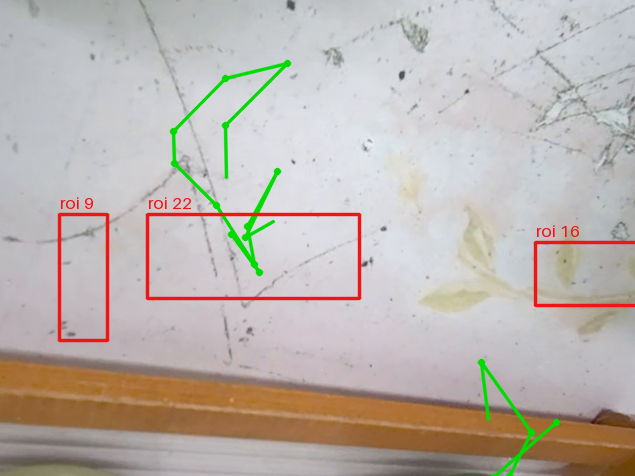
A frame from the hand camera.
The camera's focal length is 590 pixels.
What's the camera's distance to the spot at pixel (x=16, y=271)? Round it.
Around 18 centimetres.

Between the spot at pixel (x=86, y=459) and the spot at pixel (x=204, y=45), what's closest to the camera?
The spot at pixel (x=204, y=45), I think.

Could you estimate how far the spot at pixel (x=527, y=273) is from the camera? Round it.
It's 23 centimetres away.

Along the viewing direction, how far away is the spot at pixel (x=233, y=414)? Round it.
Roughly 19 centimetres.

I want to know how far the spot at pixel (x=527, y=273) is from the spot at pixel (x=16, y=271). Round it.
About 18 centimetres apart.

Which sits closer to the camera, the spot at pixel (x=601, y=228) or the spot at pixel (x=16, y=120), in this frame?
The spot at pixel (x=16, y=120) is in front.

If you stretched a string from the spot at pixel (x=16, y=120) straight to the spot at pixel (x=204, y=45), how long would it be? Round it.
About 5 centimetres, straight-line.

